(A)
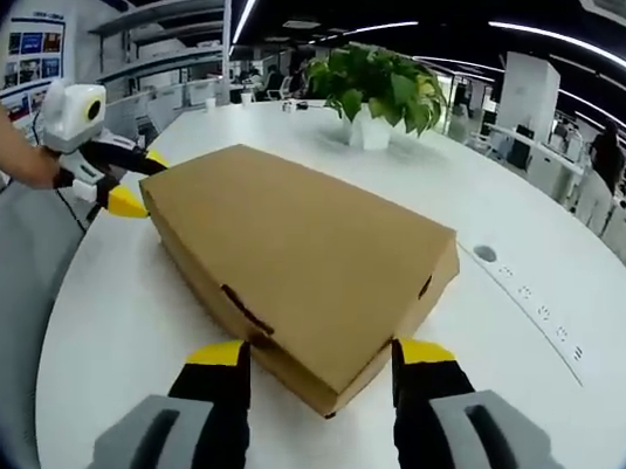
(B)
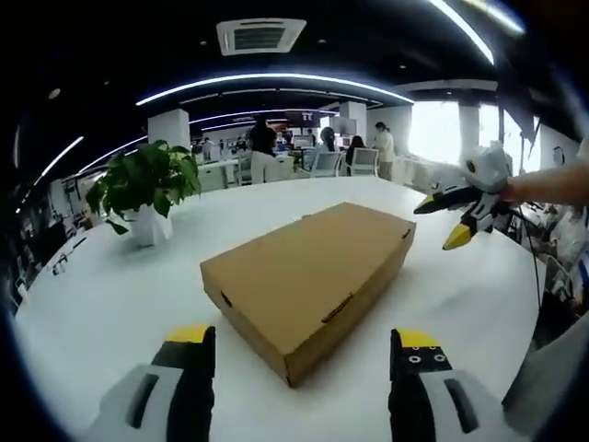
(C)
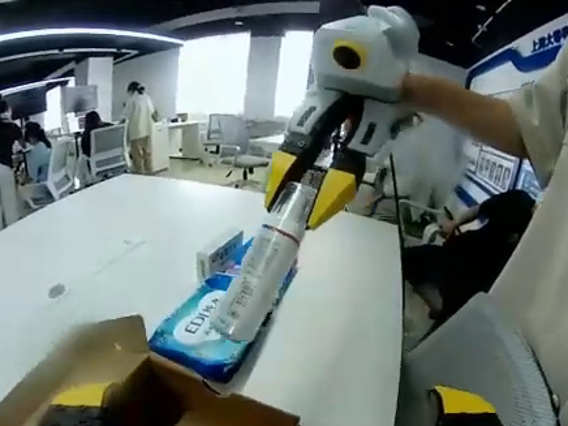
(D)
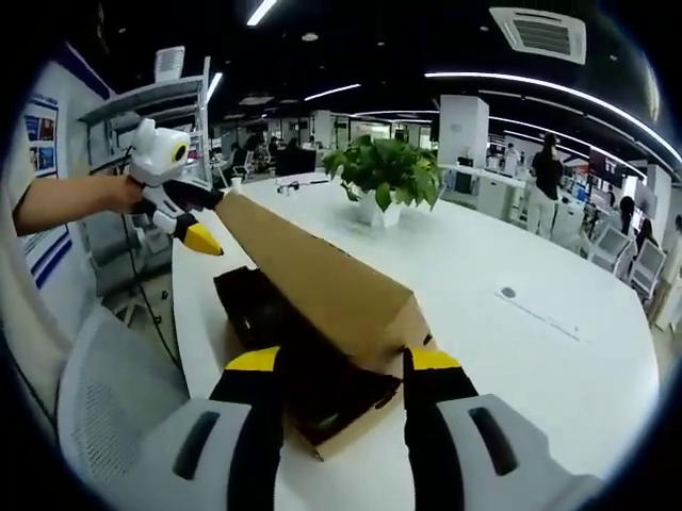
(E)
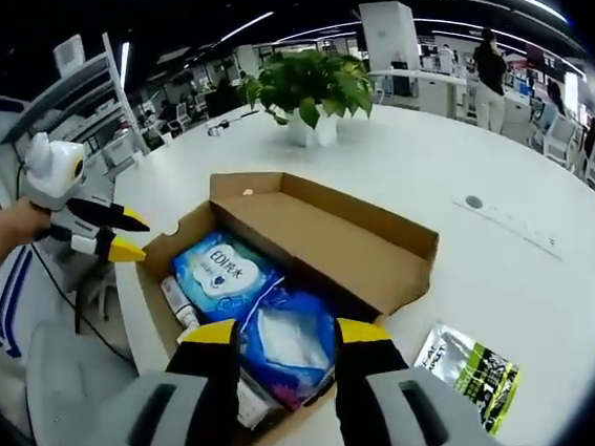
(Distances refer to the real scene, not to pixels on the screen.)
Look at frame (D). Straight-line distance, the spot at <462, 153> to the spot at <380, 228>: 515 cm.
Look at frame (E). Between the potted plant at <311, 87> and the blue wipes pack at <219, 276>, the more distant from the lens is the potted plant.
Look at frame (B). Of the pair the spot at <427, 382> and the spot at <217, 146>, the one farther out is the spot at <217, 146>.
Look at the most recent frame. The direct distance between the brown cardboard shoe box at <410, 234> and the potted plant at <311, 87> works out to 41 cm.
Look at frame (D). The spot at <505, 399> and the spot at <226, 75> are 564 cm apart.
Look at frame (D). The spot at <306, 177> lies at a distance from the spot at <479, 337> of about 154 cm.
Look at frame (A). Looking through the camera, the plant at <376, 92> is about 49 cm away.
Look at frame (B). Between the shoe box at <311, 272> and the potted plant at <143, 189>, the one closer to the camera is the shoe box.
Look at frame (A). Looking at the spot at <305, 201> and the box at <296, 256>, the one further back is the spot at <305, 201>.
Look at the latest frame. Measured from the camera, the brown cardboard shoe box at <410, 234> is 27 cm away.
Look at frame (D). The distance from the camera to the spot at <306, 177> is 159 cm.
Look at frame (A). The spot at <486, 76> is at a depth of 395 cm.
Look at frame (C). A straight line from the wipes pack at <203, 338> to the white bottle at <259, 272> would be 18 cm long.
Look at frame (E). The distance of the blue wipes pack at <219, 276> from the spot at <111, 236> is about 15 cm.
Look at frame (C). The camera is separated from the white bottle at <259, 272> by 18 cm.
